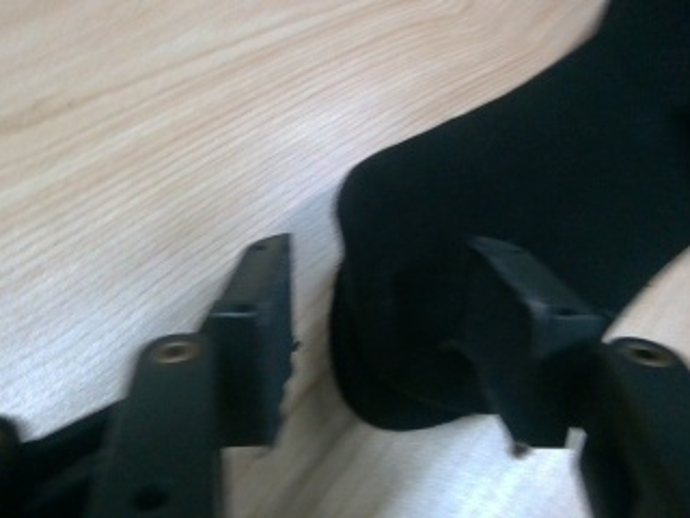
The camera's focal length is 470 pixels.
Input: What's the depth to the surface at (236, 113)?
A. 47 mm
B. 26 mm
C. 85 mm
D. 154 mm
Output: D
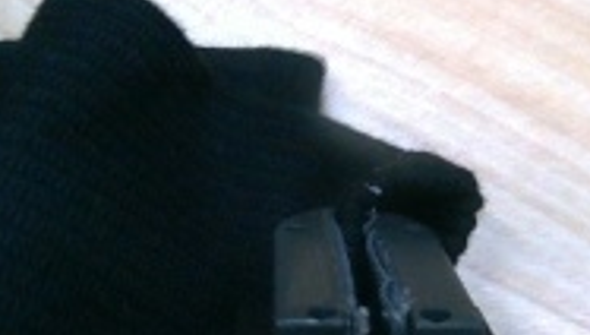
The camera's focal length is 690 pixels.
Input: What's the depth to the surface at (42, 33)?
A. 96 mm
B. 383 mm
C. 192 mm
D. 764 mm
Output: A
